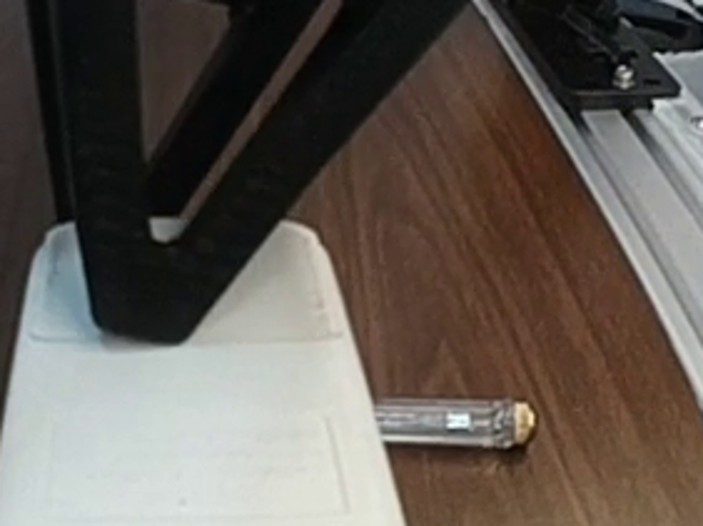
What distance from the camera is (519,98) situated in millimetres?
413

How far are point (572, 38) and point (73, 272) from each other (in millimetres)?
368

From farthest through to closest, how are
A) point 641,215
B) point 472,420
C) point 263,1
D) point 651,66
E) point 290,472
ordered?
point 651,66, point 641,215, point 472,420, point 263,1, point 290,472

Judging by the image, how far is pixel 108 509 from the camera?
9.7 centimetres

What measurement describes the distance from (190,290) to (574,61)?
13.89 inches

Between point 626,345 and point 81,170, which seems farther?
point 626,345

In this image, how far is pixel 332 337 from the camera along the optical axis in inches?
5.06

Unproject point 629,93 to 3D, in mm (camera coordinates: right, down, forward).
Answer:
(141, -82, 401)

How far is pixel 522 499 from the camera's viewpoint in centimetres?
23.9

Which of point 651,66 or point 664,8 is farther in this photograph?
point 664,8

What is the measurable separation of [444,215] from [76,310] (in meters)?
0.231

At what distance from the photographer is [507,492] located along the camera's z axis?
24.0cm

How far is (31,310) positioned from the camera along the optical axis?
124 millimetres

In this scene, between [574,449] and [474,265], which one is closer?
[574,449]

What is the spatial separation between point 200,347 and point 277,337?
0.012 metres

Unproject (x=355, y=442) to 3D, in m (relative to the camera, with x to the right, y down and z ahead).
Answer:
(0.001, 0.024, 0.112)

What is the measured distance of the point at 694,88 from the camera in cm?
42.5

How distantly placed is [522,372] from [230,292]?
165 mm

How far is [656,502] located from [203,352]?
172 millimetres

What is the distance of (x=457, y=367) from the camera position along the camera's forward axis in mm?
277

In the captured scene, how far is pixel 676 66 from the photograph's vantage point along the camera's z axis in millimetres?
444

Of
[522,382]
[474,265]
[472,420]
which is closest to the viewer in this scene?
[472,420]

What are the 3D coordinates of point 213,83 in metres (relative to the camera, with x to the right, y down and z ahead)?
(-0.026, -0.035, 0.158)
